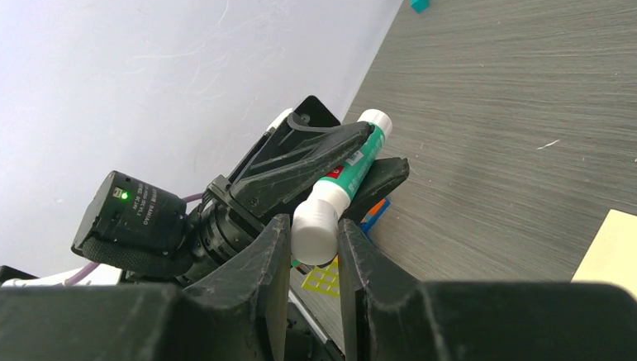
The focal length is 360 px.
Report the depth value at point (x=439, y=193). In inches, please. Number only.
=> 19.6
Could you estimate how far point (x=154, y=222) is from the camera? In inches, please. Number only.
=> 9.3
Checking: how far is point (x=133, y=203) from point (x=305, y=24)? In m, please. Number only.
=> 0.623
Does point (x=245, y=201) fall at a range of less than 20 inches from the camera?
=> Yes
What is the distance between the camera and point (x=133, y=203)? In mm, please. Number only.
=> 228
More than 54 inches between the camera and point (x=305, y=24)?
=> No
